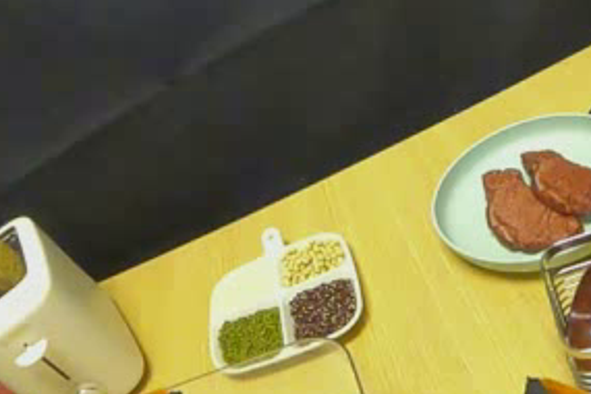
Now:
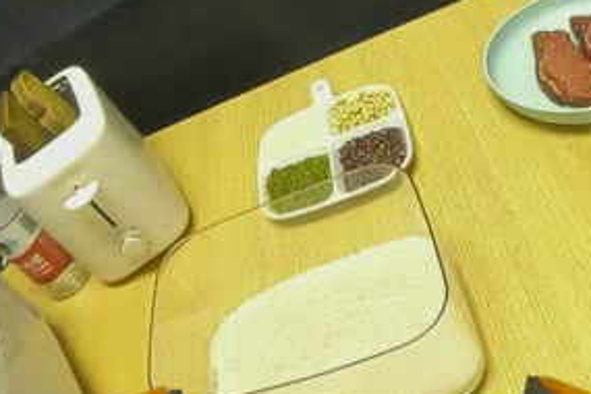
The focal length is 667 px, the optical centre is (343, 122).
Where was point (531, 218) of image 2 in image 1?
[484, 371]
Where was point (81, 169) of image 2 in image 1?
[30, 327]
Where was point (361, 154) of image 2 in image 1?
[312, 307]
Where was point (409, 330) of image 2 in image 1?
out of view
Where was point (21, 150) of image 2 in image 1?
out of view
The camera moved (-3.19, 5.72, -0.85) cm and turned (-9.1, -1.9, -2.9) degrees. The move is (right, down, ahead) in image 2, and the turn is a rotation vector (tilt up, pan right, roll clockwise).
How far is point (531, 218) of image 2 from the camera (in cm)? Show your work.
Same point in image 1: (484, 371)
Lens distortion: too large to triangulate
Estimated depth ~ 48.5 cm
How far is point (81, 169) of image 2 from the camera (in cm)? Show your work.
Same point in image 1: (30, 327)
Lens distortion: too large to triangulate
Estimated depth ~ 55.3 cm
